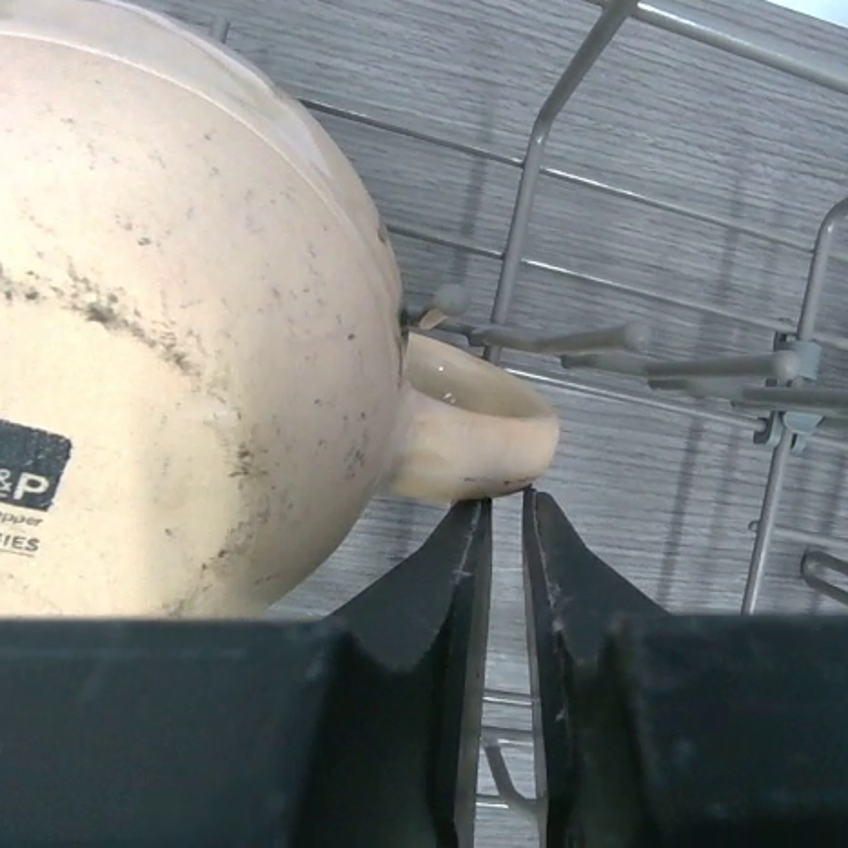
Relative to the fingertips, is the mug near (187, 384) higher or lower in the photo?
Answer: Higher.
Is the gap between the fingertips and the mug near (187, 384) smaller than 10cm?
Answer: Yes.
